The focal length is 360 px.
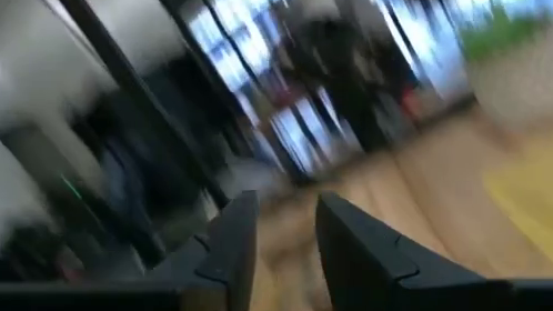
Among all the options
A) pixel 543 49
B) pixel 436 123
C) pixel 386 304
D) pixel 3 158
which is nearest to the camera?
pixel 386 304

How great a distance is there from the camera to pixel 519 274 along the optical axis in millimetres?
358

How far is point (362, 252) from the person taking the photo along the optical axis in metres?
0.074

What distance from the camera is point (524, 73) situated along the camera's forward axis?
52.0cm

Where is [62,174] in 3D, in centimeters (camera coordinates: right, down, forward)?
(-133.2, 12.1, 217.8)

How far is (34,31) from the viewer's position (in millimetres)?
2066

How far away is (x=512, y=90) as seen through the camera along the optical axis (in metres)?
0.539

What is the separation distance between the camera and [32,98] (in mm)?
2125

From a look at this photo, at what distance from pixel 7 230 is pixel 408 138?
2.085 meters

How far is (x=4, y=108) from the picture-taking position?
2.078 metres

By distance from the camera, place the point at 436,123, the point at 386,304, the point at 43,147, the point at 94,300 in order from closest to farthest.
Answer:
the point at 94,300
the point at 386,304
the point at 436,123
the point at 43,147

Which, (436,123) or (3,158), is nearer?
(436,123)

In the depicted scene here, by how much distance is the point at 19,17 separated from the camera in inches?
79.88

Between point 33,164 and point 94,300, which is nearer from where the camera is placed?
point 94,300

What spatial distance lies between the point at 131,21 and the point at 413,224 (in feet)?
6.466

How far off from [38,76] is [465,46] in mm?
2363

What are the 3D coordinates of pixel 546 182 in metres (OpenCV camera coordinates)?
(0.300, 0.030, 0.415)

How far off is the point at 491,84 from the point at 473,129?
8.5 cm

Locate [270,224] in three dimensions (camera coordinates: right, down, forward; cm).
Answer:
(-1.4, 14.0, 73.6)

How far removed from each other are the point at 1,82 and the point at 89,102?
0.513 m

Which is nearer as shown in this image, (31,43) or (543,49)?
(543,49)

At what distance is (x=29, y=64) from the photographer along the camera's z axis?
82.43 inches

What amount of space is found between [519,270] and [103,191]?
234.7 cm
